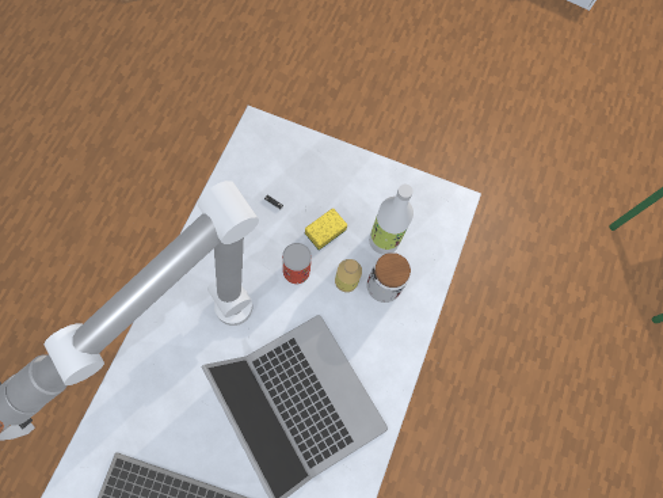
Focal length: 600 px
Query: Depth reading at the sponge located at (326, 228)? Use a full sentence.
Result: The sponge located at (326, 228) lies at roughly 1.47 m from the camera.
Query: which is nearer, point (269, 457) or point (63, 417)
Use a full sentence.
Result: Comparing how far point (269, 457) and point (63, 417) are from the camera, the nearer is point (269, 457).
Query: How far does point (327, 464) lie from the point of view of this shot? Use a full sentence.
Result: From the lens, point (327, 464) is about 1.32 m away.
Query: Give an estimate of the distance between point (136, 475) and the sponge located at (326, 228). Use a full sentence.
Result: The distance from point (136, 475) to the sponge located at (326, 228) is 0.69 m.
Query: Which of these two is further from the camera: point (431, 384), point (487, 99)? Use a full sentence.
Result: Of point (431, 384) and point (487, 99), the more distant from the viewpoint is point (487, 99).
